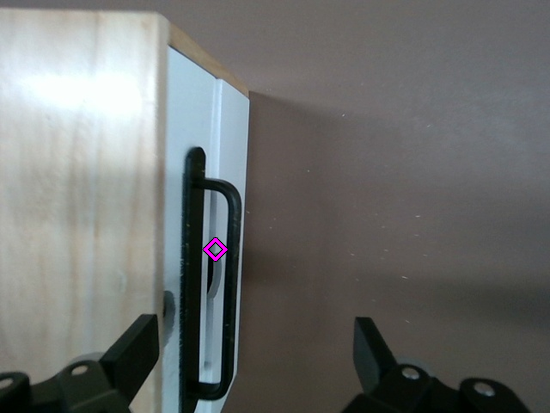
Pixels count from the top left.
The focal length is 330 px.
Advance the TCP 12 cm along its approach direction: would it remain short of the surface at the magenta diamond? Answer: Nope
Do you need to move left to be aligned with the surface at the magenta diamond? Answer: Yep
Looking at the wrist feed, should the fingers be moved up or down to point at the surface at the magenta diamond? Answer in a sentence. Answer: To be aimed dead at the surface at the magenta diamond, I should move in my camera view up.
